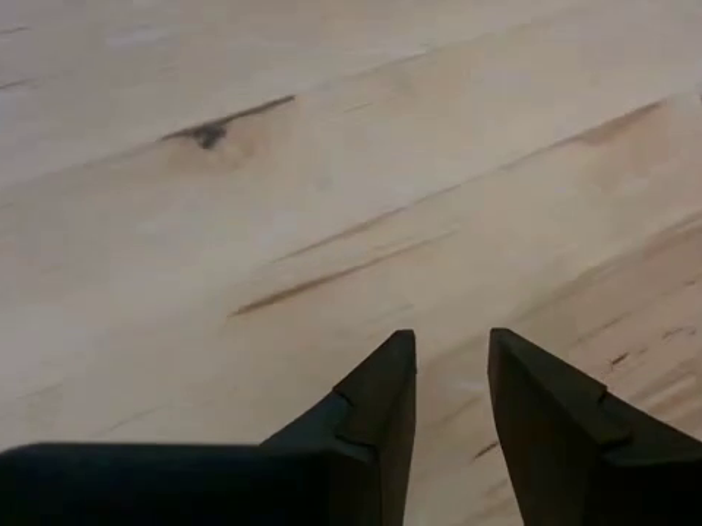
(1) Would you say point (x=394, y=75) lies more than 8 centimetres from where the camera is?
A. Yes
B. No
Solution: A. Yes
(2) distance camera point (x=361, y=259)
A. 68 centimetres
B. 14 centimetres
C. 31 centimetres
Solution: B. 14 centimetres
(3) What is the depth value of point (x=46, y=227)?
A. 22 centimetres
B. 8 centimetres
C. 13 centimetres
D. 37 centimetres
Solution: C. 13 centimetres
(4) What's the depth to point (x=28, y=164)?
A. 13 centimetres
B. 7 centimetres
C. 3 centimetres
D. 2 centimetres
Solution: A. 13 centimetres
